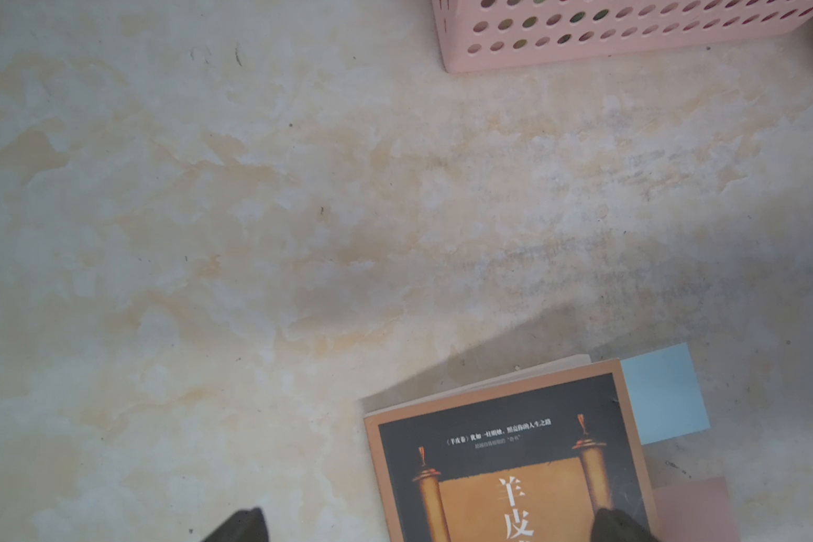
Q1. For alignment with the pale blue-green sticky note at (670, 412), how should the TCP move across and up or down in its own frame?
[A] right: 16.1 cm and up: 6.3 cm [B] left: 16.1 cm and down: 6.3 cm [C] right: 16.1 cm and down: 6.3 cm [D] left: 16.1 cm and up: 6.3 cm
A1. [C] right: 16.1 cm and down: 6.3 cm

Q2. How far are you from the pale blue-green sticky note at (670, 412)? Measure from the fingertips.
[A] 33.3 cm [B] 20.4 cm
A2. [B] 20.4 cm

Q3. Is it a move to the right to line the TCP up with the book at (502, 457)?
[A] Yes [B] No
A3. [A] Yes

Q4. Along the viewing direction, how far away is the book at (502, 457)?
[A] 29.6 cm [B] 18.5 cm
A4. [B] 18.5 cm

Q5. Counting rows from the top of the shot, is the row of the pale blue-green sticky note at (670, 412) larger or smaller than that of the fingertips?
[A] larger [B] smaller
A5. [B] smaller

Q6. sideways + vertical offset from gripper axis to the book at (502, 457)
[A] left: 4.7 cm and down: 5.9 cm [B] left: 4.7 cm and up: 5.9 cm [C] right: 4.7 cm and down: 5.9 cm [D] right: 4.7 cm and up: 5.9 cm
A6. [C] right: 4.7 cm and down: 5.9 cm

